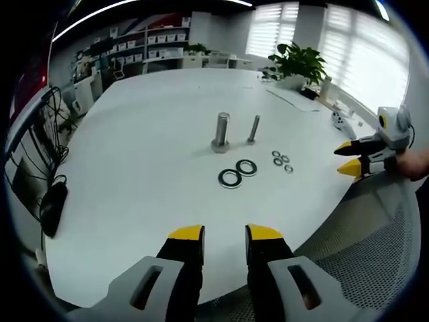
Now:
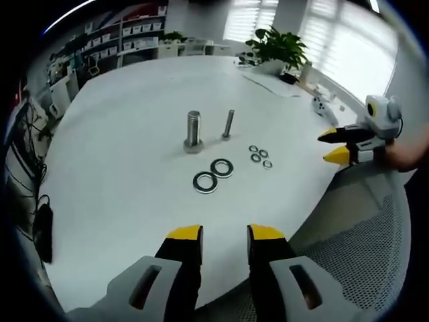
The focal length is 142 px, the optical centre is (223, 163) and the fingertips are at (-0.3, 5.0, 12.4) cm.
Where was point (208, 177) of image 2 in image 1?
[233, 174]
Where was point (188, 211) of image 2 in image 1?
[212, 204]
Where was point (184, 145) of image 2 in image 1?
[211, 145]
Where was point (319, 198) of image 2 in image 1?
[334, 207]
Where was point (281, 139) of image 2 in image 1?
[302, 148]
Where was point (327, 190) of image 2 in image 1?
[342, 201]
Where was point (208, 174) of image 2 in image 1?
[233, 171]
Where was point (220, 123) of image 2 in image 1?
[246, 129]
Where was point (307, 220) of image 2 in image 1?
[321, 227]
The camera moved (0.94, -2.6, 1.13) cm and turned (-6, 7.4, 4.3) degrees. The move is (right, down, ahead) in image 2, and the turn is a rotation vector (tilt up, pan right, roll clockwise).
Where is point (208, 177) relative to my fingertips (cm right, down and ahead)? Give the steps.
Match in image 1: (233, 174)
Lens distortion: small
Corrected for the turn = (233, 174) rotated by (6, -7.4, -4.3) degrees = (215, 159)
Disparity in y = 159 - 177 = -18 px
Pixels from centre = 159 - 163 = -4 px
Depth = (focal length * move down - pixels from centre * move ahead) / disparity = (142 * (-2.6) - (-4) * 1.13) / (-18) = (-369.2 - (-4.52)) / (-18) = -364.68 / (-18) = 20.3 cm
Right of the camera = (x - centre x) * depth / focal length = (208 - 223) * 20.3 / 142 = -2.1 cm
Down from the camera = (y - centre y) * depth / focal length = (177 - 163) * 20.3 / 142 = 2.0 cm
Offset = (right, down, depth) - fingertips = (-2.1, 2.0, 20.3) - (-0.3, 5.0, 12.4) = (-1.8, -3.0, 7.9) cm
Between the fingers? no
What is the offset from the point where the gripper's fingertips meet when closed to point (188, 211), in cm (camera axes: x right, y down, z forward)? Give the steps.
Match in image 1: (212, 204)
Lens distortion: too large to triangulate
Depth by eye ~ 17.2 cm
Right of the camera ~ -4.4 cm
Down from the camera ~ 6.2 cm
Offset = (right, down, depth) - fingertips = (-4.4, 6.2, 17.2) - (-0.3, 5.0, 12.4) = (-4.1, 1.2, 4.8) cm
Between the fingers? no
